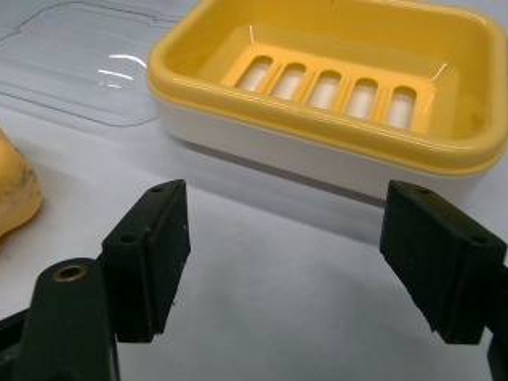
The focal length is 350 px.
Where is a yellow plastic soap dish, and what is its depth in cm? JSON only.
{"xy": [346, 92], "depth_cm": 16.2}
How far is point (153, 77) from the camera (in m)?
0.129
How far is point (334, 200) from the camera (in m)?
0.136
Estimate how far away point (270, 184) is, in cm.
14.1
